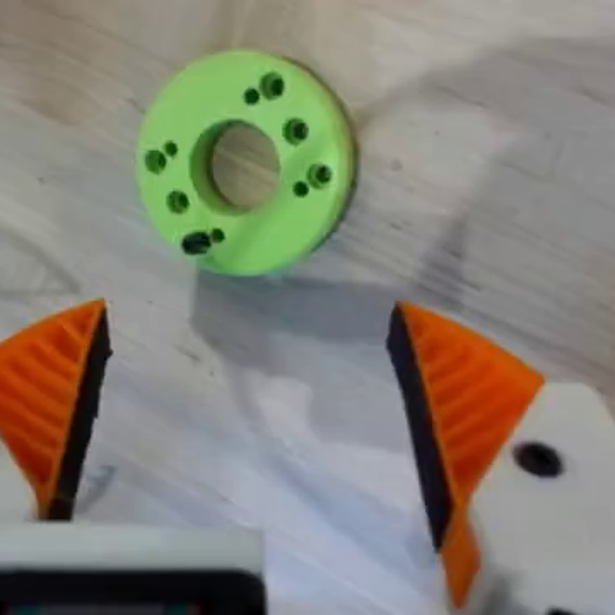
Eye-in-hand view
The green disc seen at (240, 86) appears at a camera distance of 241 mm.
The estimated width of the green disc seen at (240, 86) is 89 mm.
